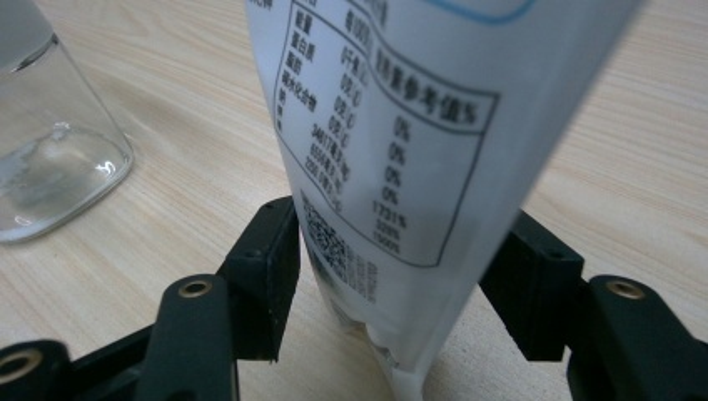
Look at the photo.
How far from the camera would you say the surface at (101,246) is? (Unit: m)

The depth is 0.157 m.

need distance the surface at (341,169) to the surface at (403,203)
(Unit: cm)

Straight line: 1.4 cm.

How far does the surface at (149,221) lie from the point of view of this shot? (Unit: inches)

6.5 in, roughly.

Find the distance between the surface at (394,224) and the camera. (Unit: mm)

About 64 mm.

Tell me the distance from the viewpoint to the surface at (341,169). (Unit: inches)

It's about 2.6 in away.

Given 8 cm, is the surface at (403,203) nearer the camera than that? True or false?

true

